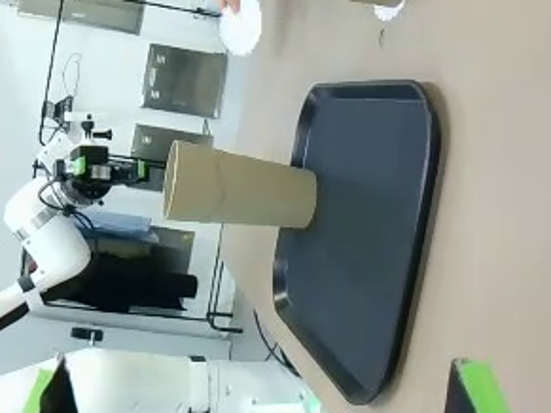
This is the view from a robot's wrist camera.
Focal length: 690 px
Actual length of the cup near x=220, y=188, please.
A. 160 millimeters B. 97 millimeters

A.

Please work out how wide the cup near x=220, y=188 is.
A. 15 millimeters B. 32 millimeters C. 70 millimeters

C.

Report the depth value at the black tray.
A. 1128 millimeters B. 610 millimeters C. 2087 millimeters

B.

